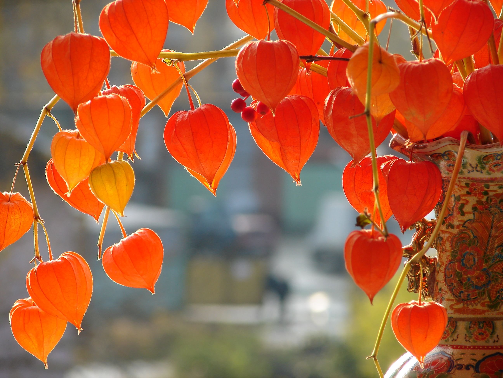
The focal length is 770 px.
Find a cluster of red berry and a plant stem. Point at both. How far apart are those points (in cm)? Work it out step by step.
Cluster of red berry: pixel (243, 106), depth ≈ 54.3 cm
Plant stem: pixel (427, 244), depth ≈ 46.6 cm
Difference in the image plane ≈ 14.6 cm
Depth difference = 54.3 - 46.6 = 7.7 cm
Distance = √(difference in the image plane² + depth difference²) = √(14.6² + 7.7²) = 16.5 cm
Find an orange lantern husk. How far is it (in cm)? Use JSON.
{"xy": [202, 143], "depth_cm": 47.1}
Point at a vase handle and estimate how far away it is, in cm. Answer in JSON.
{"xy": [424, 260], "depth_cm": 55.4}
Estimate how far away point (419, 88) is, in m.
0.438
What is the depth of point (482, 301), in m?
0.549
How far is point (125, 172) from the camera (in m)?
0.465
